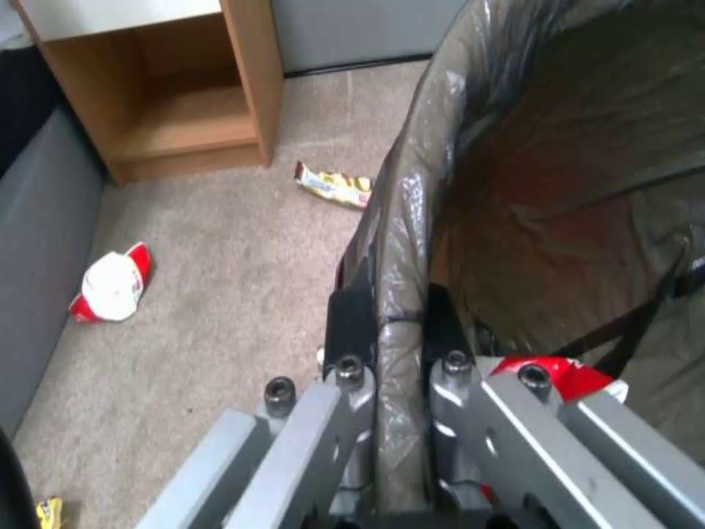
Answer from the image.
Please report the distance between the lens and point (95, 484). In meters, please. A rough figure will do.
About 0.53 m

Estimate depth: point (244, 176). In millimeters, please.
About 830 mm

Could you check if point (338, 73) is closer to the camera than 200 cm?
Yes

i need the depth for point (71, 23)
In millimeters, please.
About 623 mm

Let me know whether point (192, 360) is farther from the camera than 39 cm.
Yes

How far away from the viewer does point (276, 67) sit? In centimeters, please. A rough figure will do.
About 92 cm

